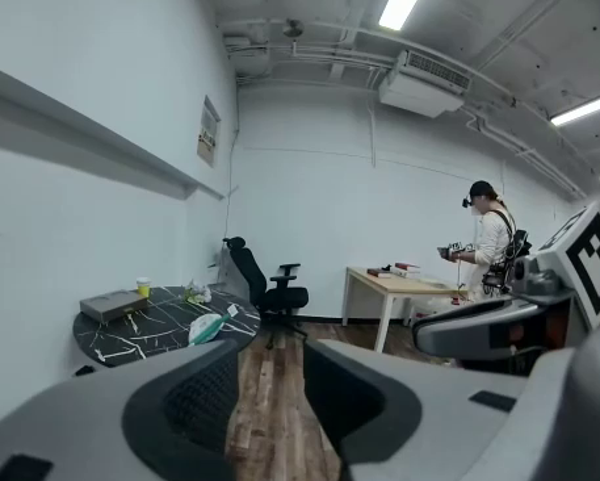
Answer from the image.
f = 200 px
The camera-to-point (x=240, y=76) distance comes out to two hundred eight centimetres.
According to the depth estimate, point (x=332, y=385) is eight centimetres from the camera.
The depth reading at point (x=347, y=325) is two hundred forty-six centimetres.
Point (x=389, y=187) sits two hundred forty-seven centimetres from the camera.
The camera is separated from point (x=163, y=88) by seventy-eight centimetres.
